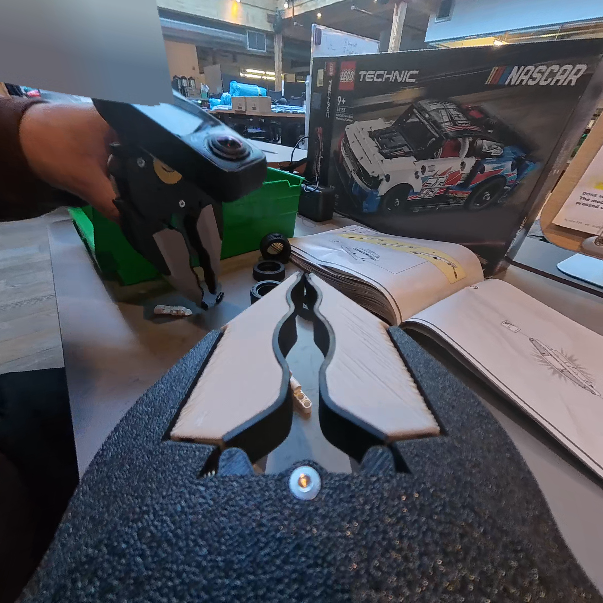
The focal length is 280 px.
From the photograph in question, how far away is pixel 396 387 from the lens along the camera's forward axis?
7.4 centimetres

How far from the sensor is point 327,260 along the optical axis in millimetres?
377

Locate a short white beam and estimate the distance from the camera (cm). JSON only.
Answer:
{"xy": [302, 398], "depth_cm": 22.0}

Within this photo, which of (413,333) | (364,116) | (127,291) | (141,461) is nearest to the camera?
(141,461)

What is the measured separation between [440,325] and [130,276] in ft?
1.16

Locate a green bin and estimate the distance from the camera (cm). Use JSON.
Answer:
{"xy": [263, 206], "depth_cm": 41.2}

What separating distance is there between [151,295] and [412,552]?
0.36 meters

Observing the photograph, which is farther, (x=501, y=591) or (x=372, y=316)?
(x=372, y=316)

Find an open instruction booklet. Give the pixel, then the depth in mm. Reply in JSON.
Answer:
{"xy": [389, 260], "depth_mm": 357}

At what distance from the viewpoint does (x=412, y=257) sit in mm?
362

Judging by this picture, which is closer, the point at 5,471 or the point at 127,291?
the point at 5,471

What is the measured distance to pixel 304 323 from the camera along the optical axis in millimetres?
306

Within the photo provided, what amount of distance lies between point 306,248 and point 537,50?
33.2 centimetres

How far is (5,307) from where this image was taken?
1.42 metres

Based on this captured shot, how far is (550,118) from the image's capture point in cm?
30.3

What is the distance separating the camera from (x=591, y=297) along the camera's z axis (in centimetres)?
37.4

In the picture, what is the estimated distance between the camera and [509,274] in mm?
423

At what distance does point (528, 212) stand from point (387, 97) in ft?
0.92

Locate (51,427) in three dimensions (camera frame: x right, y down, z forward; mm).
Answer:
(-274, 139, 312)

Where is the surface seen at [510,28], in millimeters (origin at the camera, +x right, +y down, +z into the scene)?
(3677, -4791, 4866)
